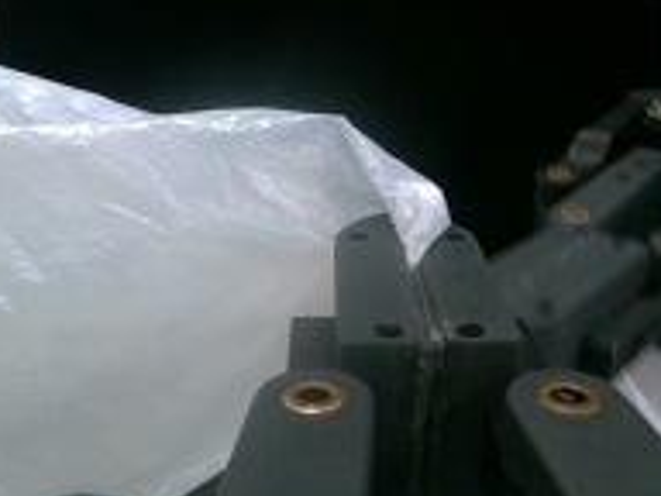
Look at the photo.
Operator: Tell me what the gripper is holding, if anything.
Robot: A thin, whitish plastic sheet or bag
Operator: quick q: the bag at (25, 284) under 17 cm from the cam?
Robot: Yes.
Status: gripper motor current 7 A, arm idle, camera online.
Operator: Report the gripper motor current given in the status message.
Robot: The gripper motor current is 7 A.
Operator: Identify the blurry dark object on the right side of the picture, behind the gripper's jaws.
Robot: Another robot arm or gripper
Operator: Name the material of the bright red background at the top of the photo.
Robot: The background there is black, not red.
